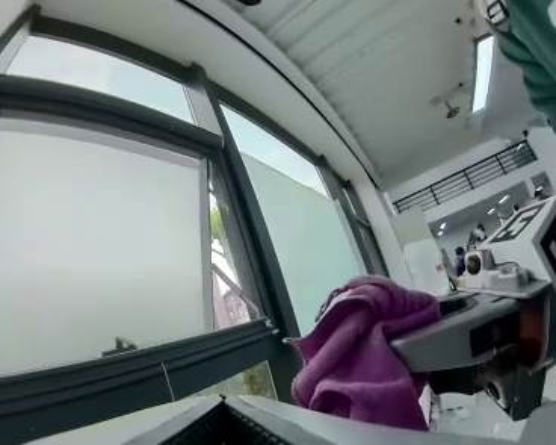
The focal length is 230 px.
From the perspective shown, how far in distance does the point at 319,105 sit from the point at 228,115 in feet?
3.288

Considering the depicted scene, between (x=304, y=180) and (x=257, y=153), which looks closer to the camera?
(x=257, y=153)

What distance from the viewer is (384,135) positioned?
121.87 inches

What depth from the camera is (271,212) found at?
1.185 meters

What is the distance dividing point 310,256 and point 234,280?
0.652m

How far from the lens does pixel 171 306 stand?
2.091ft

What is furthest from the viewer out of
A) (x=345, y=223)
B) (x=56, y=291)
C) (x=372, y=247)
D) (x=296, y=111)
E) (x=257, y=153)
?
(x=372, y=247)

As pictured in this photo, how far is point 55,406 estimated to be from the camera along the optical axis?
160 millimetres

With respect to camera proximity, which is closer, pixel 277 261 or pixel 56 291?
pixel 56 291

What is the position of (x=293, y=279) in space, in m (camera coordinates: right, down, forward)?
(0.082, 0.269, 1.098)

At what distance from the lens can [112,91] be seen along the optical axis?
2.486 feet

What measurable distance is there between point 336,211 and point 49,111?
7.110 ft

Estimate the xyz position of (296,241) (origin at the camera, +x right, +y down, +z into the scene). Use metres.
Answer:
(0.105, 0.101, 1.285)

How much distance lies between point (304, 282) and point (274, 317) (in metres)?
0.512

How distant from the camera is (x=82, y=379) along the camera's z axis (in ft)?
0.702

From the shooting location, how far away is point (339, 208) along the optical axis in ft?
7.601

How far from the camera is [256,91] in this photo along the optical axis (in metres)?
1.593

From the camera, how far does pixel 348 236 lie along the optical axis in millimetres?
2227

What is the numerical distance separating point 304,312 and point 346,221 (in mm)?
1400

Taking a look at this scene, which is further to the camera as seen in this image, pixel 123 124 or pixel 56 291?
pixel 123 124

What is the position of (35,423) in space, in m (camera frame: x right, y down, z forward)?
(-0.341, 0.272, 0.122)

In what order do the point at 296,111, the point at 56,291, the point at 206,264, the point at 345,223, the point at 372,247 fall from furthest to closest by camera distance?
the point at 372,247, the point at 345,223, the point at 296,111, the point at 206,264, the point at 56,291

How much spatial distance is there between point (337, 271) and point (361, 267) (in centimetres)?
60.5
